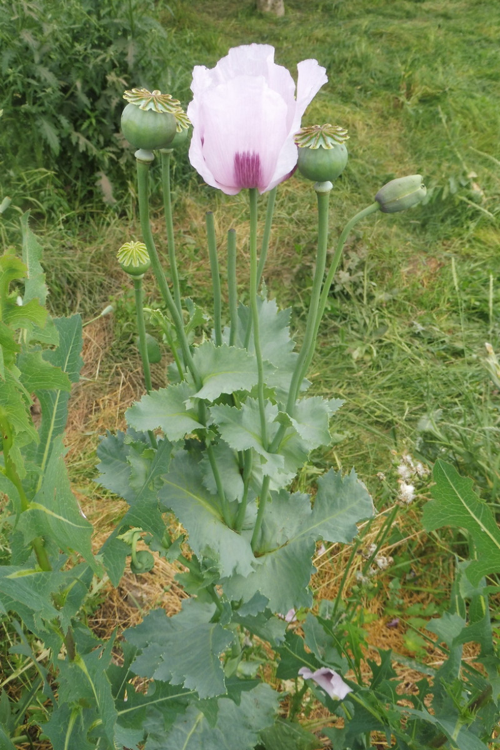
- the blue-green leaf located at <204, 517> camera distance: 745 millimeters
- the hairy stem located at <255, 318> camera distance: 616 millimeters
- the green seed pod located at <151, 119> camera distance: 567 millimeters
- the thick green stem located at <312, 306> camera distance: 629 millimeters
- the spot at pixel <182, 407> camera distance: 706 millimeters
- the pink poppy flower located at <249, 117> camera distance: 585 millimeters
